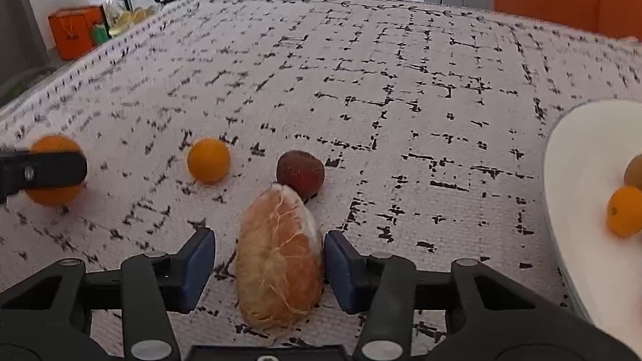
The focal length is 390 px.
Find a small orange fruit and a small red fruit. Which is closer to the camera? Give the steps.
Small orange fruit: at (208, 160), depth ≈ 21.1 cm
Small red fruit: at (298, 169), depth ≈ 19.1 cm
Compare the depths: 19.1 < 21.1
Closer: small red fruit
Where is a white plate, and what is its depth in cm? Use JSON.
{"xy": [605, 136], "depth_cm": 16.2}
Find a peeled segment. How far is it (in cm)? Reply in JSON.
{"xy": [281, 246], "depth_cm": 12.7}
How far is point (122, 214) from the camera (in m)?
0.20
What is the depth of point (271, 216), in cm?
13.8
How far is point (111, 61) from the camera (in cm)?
38.0
